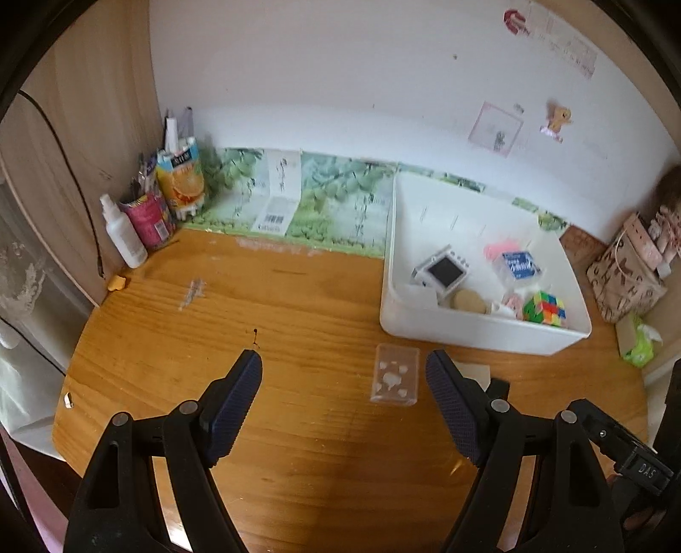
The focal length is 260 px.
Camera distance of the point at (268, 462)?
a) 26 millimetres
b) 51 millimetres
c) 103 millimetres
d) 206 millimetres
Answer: d
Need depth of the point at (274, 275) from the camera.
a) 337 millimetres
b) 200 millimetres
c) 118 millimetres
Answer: a
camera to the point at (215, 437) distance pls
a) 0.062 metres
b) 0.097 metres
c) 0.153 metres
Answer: a
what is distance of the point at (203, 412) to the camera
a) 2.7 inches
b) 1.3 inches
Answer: a
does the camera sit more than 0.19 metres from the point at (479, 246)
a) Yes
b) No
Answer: a
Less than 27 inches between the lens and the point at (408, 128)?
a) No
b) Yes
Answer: b
